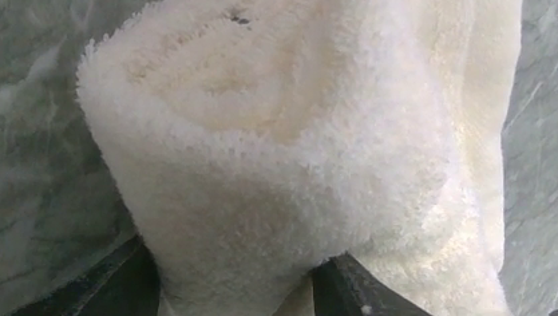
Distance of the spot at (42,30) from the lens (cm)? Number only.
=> 11.8
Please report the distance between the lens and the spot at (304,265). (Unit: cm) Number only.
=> 12.9
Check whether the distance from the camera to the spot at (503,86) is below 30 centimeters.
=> yes
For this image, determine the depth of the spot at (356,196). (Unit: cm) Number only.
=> 12.2
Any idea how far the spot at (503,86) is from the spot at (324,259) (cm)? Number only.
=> 8.6
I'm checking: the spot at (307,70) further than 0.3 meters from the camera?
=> no
